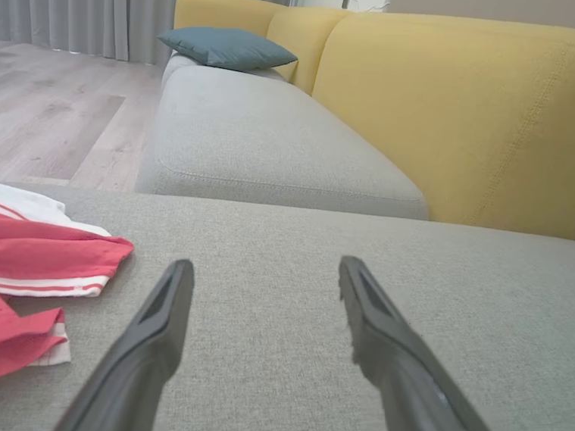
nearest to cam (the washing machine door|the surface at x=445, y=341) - not in this picture
